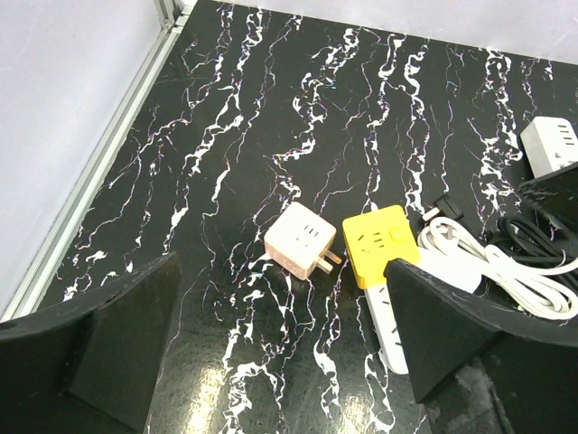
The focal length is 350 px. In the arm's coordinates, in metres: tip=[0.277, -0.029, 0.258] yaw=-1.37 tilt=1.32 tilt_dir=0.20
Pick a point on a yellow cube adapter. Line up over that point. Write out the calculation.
Yellow cube adapter: at (377, 235)
Where the gripper would land: (280, 341)
Gap right in the picture: about 0.087 m
Gap up in the picture: about 0.083 m
Picture right, in the arm's axes = (cos(yaw), sin(yaw)) = (cos(-1.37), sin(-1.37)) = (0.199, -0.980)
Picture up, in the arm's axes = (-sin(yaw), cos(yaw)) = (0.980, 0.199)
Move = gap right * picture right + gap up * picture up = 0.087 * (0.199, -0.980) + 0.083 * (0.980, 0.199) = (0.099, -0.069) m
Target = tip + move = (0.277, -0.029) + (0.099, -0.069) = (0.376, -0.098) m
Length of the move = sqrt(0.099^2 + (-0.069)^2) = 0.121 m
Lined up to begin with (within 0.02 m)? 0.121 >= 0.02, so no
